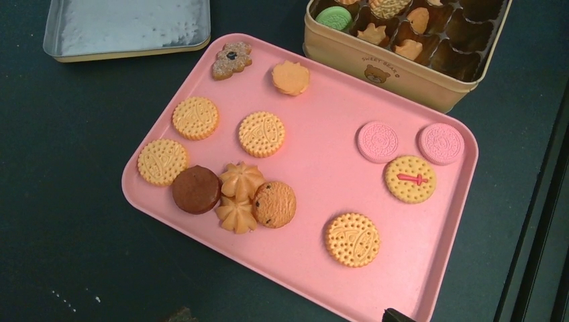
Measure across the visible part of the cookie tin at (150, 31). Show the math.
Physical size ≈ 18.9 cm
Edge pixels: (45, 31), (210, 31)
Size in the image = 210 - 45 = 165 px
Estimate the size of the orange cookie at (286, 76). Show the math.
Physical size ≈ 4.0 cm
Edge pixels: (272, 74), (309, 81)
Size in the image = √((309 - 272)² + (81 - 74)²) = 38 px
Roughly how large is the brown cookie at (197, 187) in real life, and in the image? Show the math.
Physical size ≈ 4.3 cm
Edge pixels: (180, 209), (211, 171)
Size in the image = √((211 - 180)² + (209 - 171)²) = 49 px
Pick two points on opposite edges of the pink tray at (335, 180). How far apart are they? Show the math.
Physical size ≈ 30.5 cm
Edge pixels: (158, 119), (453, 240)
Size in the image = √((453 - 158)² + (240 - 119)²) = 319 px
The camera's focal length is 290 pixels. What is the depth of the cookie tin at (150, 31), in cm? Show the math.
Depth = focal length · physical size / size in the image = 290 · 18.9 / 165 = 33.2 cm
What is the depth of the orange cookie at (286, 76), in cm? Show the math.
Depth = focal length · physical size / size in the image = 290 · 4.0 / 38 = 30.5 cm
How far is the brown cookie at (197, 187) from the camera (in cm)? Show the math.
Depth = focal length · physical size / size in the image = 290 · 4.3 / 49 = 25.4 cm
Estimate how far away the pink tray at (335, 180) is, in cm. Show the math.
Depth = focal length · physical size / size in the image = 290 · 30.5 / 319 = 27.7 cm
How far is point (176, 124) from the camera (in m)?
0.295
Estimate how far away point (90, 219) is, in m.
0.276
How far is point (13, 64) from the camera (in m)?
0.334
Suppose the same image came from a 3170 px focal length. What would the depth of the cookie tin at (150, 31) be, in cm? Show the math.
Depth = focal length · physical size / size in the image = 3170 · 18.9 / 165 = 363.1 cm
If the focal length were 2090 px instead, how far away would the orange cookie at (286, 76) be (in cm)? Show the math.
Depth = focal length · physical size / size in the image = 2090 · 4.0 / 38 = 220.0 cm
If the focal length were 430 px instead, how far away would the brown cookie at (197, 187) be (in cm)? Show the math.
Depth = focal length · physical size / size in the image = 430 · 4.3 / 49 = 37.7 cm
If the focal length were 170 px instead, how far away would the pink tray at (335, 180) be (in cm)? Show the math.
Depth = focal length · physical size / size in the image = 170 · 30.5 / 319 = 16.3 cm
